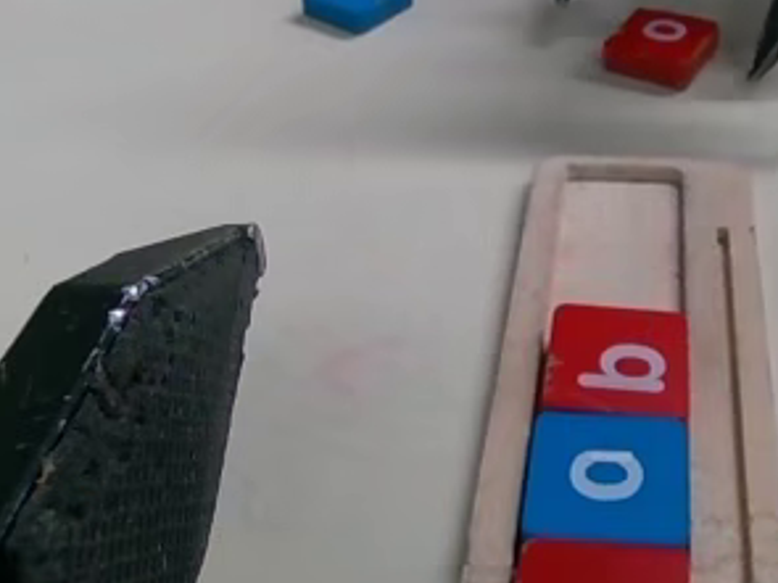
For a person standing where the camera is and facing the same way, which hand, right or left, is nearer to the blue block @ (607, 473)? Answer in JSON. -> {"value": "right"}
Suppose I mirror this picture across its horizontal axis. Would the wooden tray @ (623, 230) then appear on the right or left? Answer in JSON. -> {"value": "right"}
